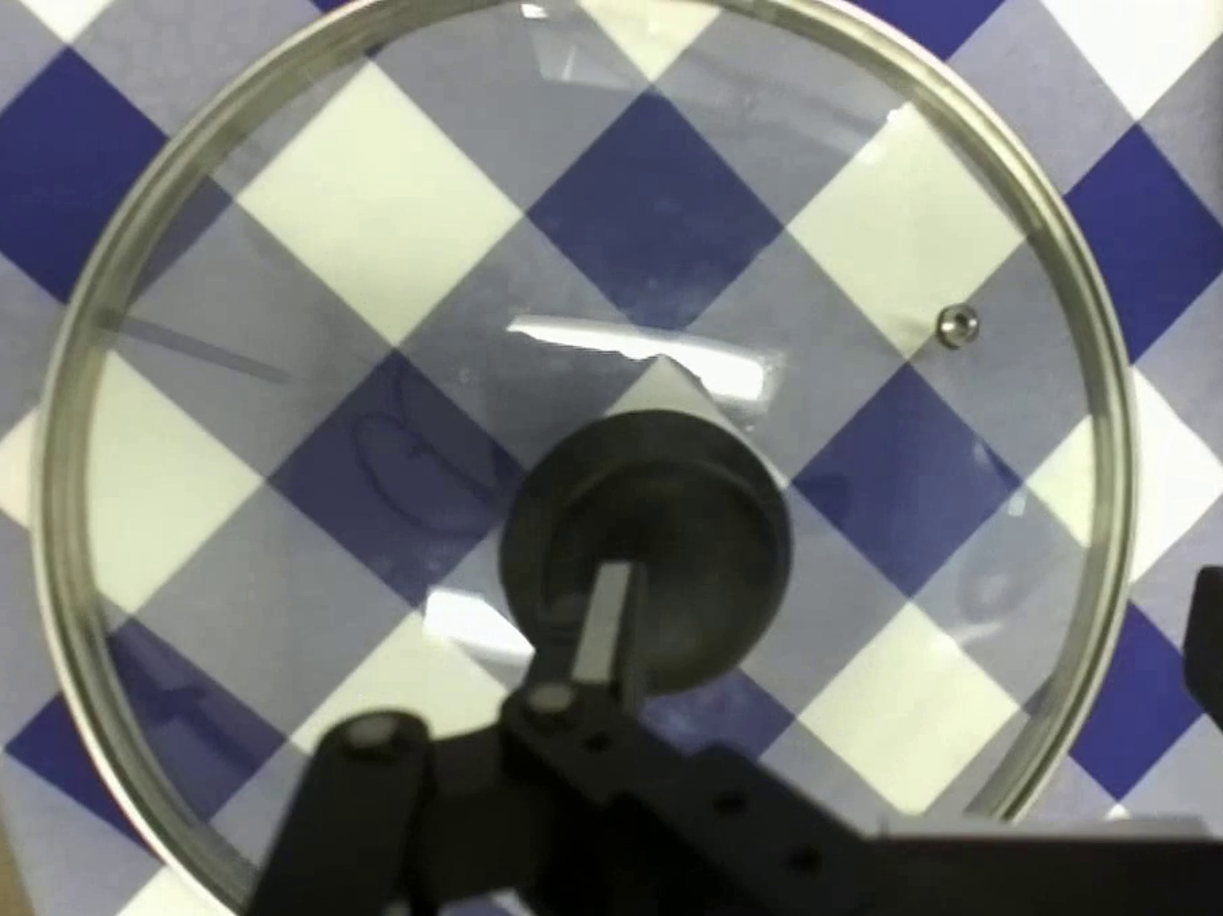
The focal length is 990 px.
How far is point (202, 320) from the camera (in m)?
0.219
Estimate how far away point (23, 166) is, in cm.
21.1
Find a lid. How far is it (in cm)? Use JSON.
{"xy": [516, 220], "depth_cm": 22.6}
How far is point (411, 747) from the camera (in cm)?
10.5
